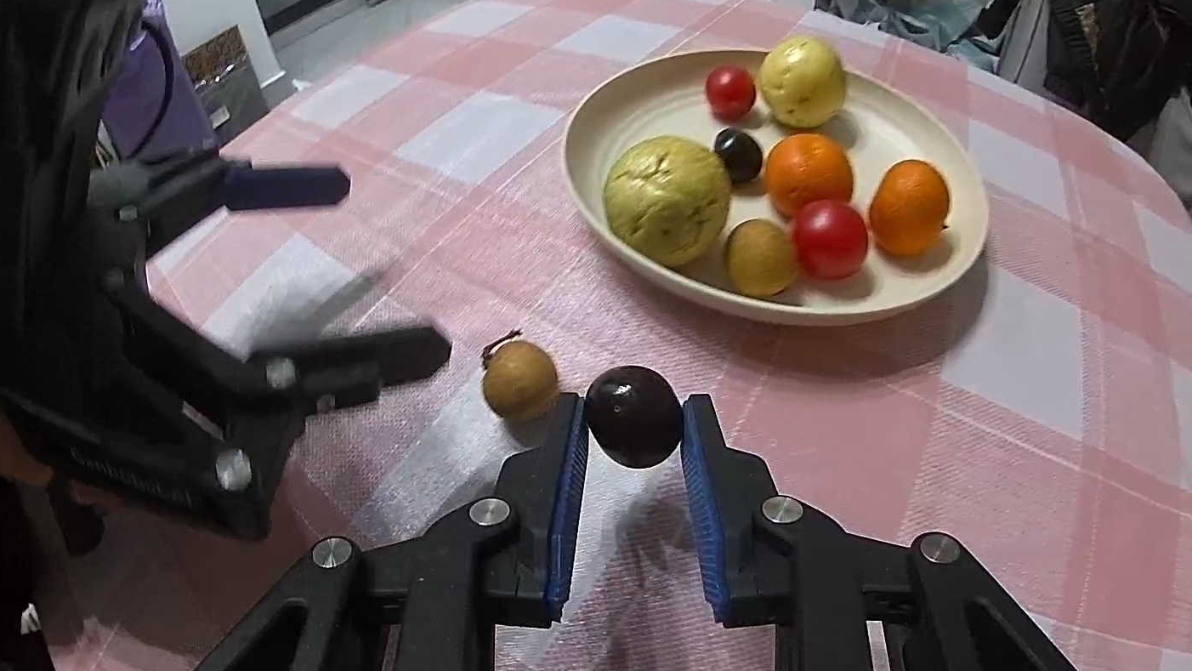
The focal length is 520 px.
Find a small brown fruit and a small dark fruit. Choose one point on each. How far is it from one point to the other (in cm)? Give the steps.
Small brown fruit: at (519, 374), depth ≈ 15.0 cm
Small dark fruit: at (632, 412), depth ≈ 10.7 cm
Offset across the image ≈ 3.3 cm
Depth offset = 15.0 − 10.7 = 4.3 cm
Distance = √(offset across the image² + depth offset²) = √(3.3² + 4.3²) = 5.4 cm
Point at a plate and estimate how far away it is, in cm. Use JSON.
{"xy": [883, 128], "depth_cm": 25.5}
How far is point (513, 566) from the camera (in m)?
0.065
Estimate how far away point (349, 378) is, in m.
0.112
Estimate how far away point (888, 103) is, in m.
0.253
